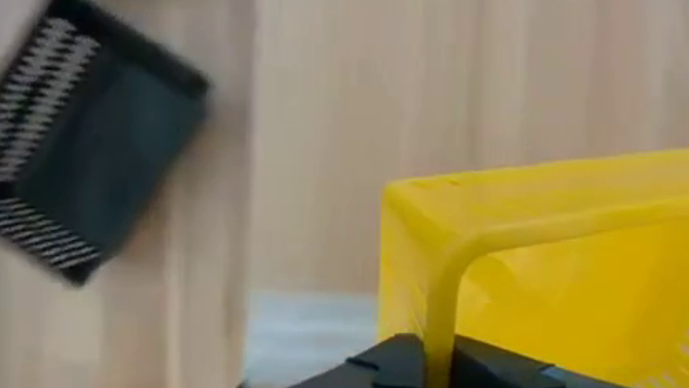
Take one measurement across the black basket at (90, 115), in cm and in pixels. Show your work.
True size: about 15.5 cm
Edges: (10, 240), (141, 37)
Size in pixels = sqrt((141 - 10)^2 + (240 - 37)^2) = 242 px
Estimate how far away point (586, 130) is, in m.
0.25
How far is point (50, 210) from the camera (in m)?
0.39
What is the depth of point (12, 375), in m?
0.39
